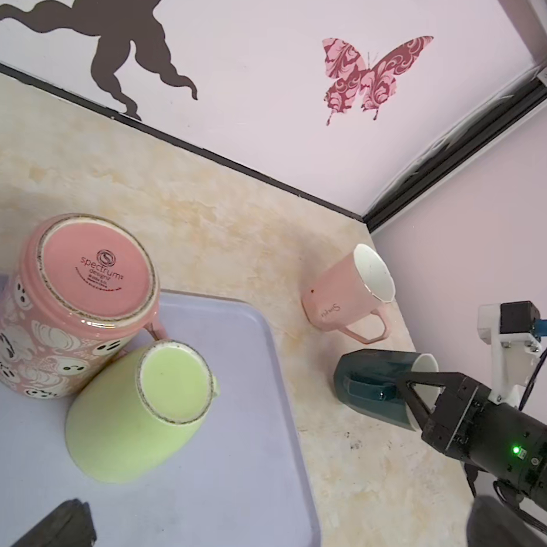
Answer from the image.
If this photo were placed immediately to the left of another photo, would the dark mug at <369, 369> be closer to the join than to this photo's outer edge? yes
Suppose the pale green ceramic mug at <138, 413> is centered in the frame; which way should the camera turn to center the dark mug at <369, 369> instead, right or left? right
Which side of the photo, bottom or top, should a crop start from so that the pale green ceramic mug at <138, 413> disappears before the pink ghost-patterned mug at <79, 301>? bottom
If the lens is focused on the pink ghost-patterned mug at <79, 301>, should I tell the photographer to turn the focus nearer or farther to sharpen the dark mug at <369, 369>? farther
